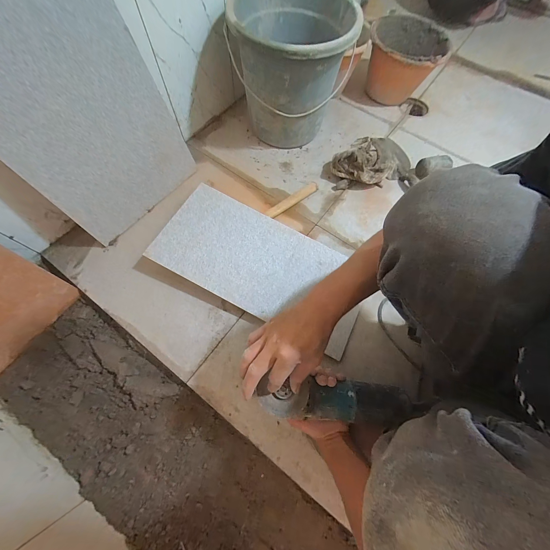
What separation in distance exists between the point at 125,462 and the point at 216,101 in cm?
98.6

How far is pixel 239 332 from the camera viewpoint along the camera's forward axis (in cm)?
55.9

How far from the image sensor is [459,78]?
931 mm

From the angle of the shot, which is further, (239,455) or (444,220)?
(239,455)

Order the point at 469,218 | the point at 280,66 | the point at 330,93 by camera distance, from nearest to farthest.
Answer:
the point at 469,218 < the point at 280,66 < the point at 330,93

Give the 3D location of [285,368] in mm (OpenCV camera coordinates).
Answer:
(13, 123, 323)

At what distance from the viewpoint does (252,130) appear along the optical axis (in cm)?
78.6

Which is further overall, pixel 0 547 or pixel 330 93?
pixel 330 93

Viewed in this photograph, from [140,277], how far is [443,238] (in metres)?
0.615

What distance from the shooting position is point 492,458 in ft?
0.397

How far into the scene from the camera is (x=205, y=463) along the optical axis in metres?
0.487

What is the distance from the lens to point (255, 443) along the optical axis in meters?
0.478

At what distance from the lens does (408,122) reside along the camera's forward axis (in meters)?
0.850

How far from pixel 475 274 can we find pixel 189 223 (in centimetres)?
55.9

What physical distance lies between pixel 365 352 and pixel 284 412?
0.272 meters

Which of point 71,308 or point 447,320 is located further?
point 71,308

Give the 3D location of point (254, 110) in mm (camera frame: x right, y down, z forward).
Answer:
(-57, -464, 690)

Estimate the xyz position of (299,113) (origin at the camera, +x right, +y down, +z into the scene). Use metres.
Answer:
(0.067, -0.437, 0.663)

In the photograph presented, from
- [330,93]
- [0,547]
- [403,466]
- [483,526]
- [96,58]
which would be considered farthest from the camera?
[330,93]

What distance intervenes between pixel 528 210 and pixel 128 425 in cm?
68.7

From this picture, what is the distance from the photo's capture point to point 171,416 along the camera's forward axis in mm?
510

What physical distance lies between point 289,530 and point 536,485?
53.5 centimetres

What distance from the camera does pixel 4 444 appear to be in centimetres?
43.2
